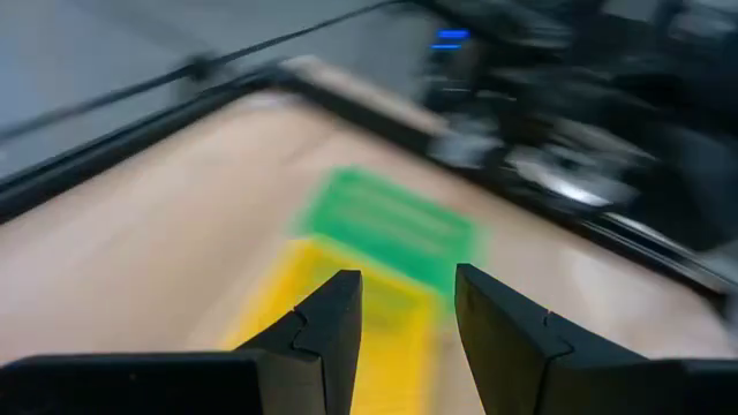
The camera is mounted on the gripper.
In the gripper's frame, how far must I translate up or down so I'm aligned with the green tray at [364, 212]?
For the arm to point straight at the green tray at [364, 212], its up/down shift in the gripper's own frame is 77 millimeters down.

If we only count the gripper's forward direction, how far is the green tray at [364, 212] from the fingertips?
The green tray at [364, 212] is 263 millimeters ahead.

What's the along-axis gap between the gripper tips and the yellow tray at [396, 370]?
120 millimeters from the fingertips.

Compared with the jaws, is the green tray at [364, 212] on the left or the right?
Looks like left.

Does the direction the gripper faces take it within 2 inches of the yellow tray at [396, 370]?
Nope

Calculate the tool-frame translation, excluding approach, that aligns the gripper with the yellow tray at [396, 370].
The gripper should go 7 millimeters right and 147 millimeters down.

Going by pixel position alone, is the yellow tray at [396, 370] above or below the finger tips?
In the 2D image, the yellow tray at [396, 370] is below the finger tips.

